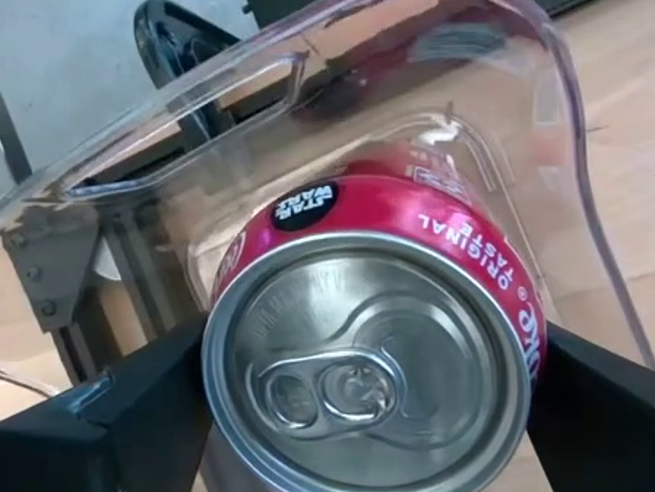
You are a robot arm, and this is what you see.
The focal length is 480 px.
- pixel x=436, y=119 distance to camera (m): 0.177
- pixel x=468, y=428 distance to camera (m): 0.076
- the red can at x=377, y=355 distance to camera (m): 0.075
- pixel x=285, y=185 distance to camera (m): 0.201
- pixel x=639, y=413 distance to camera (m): 0.067
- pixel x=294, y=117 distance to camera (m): 0.189
